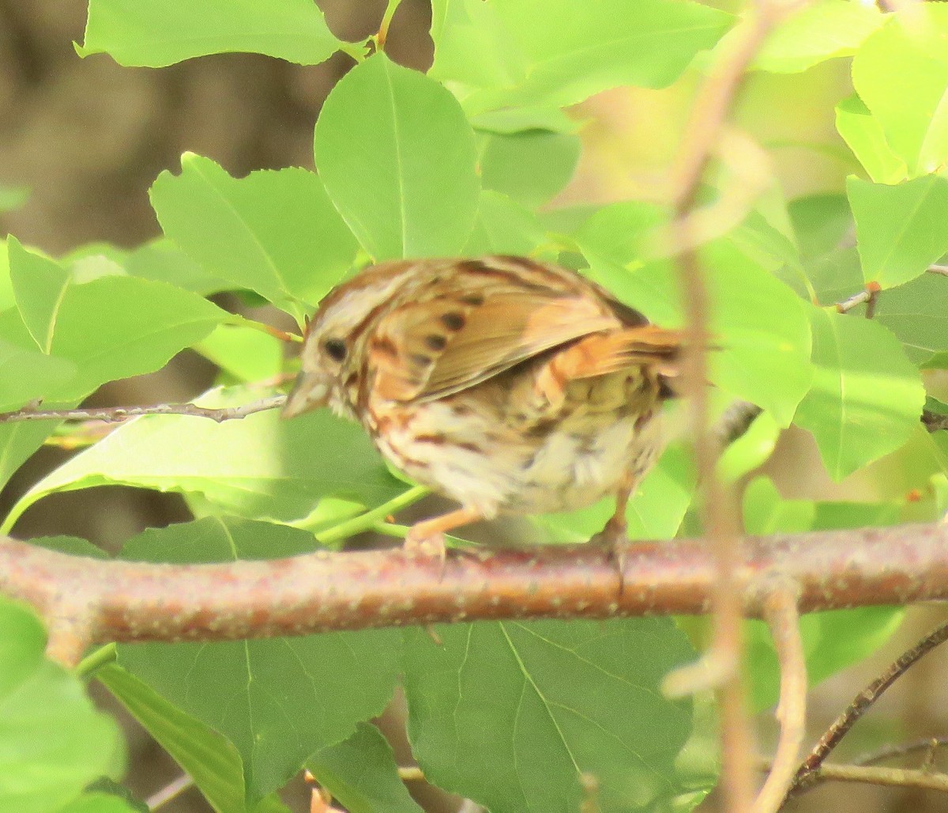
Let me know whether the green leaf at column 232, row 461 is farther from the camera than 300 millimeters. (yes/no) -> yes
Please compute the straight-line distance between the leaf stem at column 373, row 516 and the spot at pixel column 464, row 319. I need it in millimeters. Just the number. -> 49
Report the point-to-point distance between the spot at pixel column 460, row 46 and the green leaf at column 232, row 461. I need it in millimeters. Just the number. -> 104
